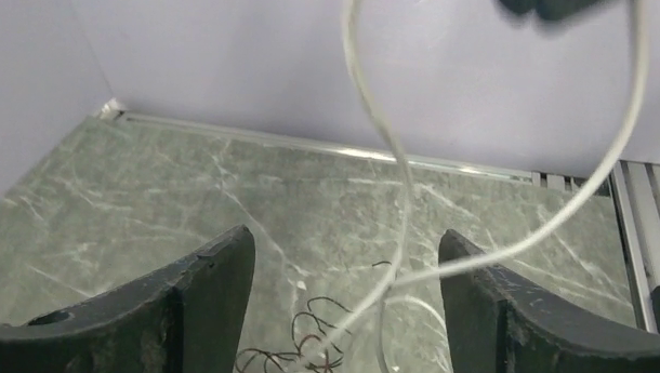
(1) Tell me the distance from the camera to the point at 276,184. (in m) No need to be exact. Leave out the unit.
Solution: 0.57
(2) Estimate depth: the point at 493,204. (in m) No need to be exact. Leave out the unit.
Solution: 0.53
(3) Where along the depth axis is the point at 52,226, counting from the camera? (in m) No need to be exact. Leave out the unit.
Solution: 0.54
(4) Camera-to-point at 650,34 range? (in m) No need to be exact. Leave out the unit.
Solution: 0.45
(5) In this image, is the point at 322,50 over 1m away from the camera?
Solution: No
